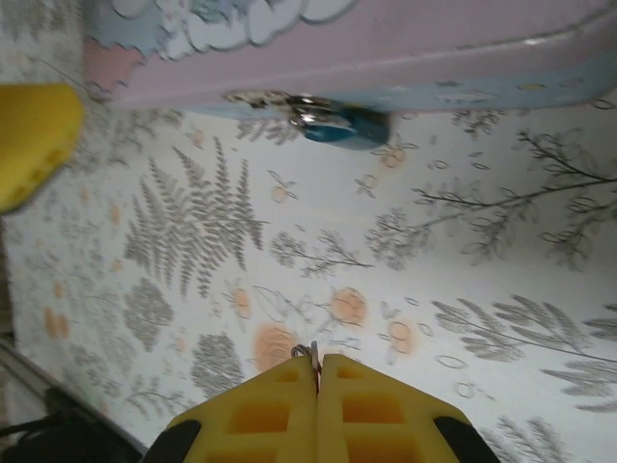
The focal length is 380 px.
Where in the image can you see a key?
(307,351)

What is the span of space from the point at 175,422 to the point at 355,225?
0.117 m

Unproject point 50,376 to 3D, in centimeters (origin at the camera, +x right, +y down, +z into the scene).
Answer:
(-31.0, 17.3, 44.2)

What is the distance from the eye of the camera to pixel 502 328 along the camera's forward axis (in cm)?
13.3

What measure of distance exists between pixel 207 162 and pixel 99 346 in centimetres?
23.6

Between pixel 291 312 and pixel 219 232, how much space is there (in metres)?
0.067

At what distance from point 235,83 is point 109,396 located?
354mm

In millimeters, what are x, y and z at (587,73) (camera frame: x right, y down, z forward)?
(62, -36, 84)

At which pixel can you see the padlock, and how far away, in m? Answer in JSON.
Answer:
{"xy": [349, 126], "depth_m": 0.132}

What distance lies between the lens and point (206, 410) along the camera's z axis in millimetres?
67

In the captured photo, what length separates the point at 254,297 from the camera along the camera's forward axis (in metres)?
0.210

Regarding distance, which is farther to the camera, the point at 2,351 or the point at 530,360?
the point at 2,351

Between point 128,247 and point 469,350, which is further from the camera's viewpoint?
point 128,247

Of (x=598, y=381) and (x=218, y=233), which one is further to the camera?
(x=218, y=233)

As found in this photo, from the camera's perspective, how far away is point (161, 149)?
25.2 cm

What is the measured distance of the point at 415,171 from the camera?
0.481 feet

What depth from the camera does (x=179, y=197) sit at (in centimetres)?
24.5

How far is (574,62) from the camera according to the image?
0.061 metres

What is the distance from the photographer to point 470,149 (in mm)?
134
